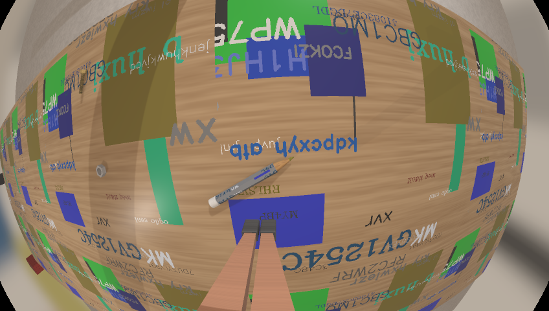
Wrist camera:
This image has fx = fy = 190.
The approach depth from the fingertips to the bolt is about 39 mm.
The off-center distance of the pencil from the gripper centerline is 13 mm to the left.
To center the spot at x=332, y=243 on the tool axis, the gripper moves 69 mm to the right and 61 mm down.
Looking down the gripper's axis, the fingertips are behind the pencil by 46 mm.
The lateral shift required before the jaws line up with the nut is 191 mm to the left.
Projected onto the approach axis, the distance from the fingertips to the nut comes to 43 mm.
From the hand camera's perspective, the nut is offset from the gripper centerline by 18 mm up.
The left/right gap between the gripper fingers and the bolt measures 227 mm to the left.
